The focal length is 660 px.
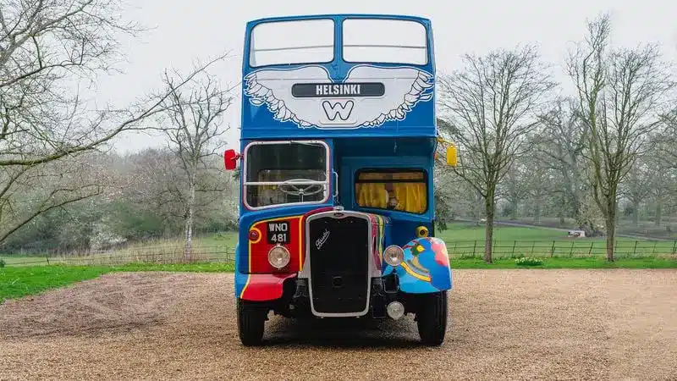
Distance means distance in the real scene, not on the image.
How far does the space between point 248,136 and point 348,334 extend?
2.97 meters

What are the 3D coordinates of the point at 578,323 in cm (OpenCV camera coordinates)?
(357, 199, 983)

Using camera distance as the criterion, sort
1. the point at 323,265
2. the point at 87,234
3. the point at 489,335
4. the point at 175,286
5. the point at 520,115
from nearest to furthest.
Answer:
the point at 323,265, the point at 489,335, the point at 175,286, the point at 520,115, the point at 87,234

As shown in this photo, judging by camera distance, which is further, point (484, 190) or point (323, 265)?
point (484, 190)

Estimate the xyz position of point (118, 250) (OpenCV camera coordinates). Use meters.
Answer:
(-9.72, 2.63, 29.09)

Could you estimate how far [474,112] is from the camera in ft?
85.0

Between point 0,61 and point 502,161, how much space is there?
18985 millimetres

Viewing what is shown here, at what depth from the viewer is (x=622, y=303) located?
41.6ft

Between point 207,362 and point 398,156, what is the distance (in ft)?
12.0

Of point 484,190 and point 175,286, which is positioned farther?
point 484,190

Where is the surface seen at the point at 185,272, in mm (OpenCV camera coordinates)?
(-4595, 2457, 19844)

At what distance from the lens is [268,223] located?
24.6 feet

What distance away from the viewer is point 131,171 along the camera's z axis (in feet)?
109

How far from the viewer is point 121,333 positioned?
29.4ft

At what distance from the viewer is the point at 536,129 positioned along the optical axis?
28.5m

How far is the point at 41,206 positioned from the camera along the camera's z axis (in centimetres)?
1941

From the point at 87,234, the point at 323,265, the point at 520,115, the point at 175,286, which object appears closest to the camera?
the point at 323,265

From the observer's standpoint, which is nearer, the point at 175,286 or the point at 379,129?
the point at 379,129

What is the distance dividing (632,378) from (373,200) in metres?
3.87

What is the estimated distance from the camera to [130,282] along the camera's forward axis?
16328 mm

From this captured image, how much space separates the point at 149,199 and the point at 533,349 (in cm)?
2743

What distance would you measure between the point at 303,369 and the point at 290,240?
165 cm

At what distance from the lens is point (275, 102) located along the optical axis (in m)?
7.88
